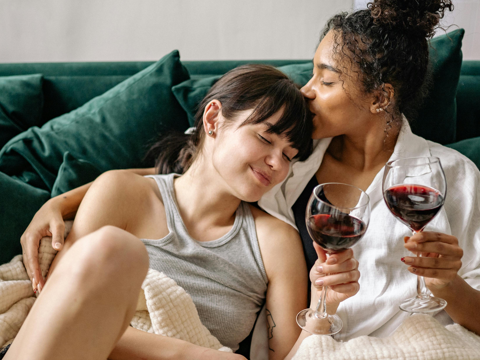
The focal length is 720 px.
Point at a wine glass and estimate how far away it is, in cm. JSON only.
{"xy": [415, 209], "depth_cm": 90.8}
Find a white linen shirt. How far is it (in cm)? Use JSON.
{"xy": [388, 237], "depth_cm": 109.3}
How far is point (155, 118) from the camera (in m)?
1.313
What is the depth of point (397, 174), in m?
0.922
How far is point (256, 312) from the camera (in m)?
1.141
